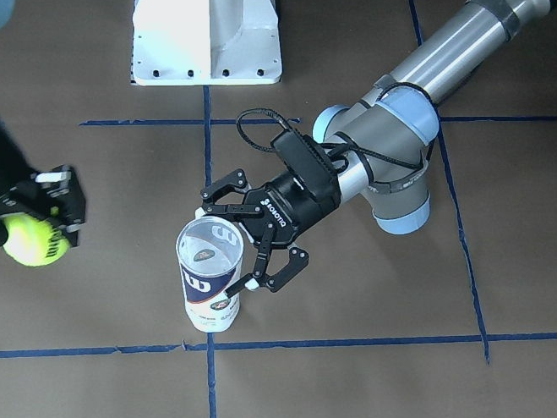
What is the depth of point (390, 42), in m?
1.09
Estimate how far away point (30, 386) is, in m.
0.80
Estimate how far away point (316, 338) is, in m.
0.85
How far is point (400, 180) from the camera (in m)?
0.72
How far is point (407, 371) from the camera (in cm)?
83.6
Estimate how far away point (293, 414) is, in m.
0.80
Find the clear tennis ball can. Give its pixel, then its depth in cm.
(210, 249), 75.6 cm
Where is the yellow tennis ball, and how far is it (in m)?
(31, 241), 0.569 m
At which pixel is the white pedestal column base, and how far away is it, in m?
(216, 26), 0.991 m
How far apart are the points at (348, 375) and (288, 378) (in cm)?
8.6
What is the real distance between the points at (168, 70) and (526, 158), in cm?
63.7
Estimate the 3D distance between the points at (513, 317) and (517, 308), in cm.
1.6
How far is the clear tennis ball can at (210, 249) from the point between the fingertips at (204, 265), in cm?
6.8
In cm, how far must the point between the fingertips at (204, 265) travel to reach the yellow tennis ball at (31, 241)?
20.2
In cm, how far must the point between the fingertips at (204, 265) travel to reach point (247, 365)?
19.6
